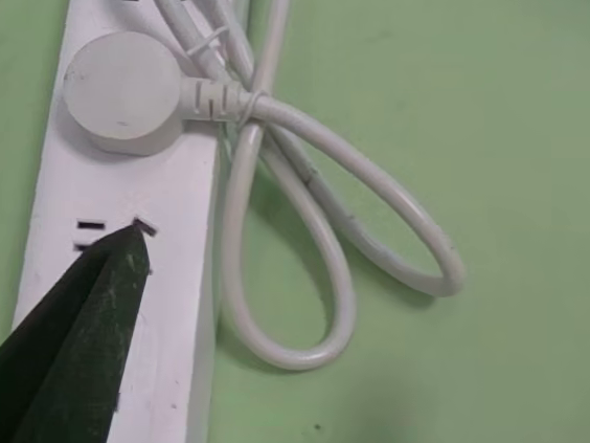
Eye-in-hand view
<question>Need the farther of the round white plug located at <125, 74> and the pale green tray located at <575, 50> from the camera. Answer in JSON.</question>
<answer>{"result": "pale green tray"}</answer>
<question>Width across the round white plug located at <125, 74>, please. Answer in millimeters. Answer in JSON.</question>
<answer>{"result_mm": 30}</answer>
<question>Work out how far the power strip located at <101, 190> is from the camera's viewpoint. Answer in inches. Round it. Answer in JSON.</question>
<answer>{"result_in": 7}</answer>
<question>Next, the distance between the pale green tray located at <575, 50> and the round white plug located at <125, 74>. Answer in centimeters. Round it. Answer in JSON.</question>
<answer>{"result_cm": 15}</answer>
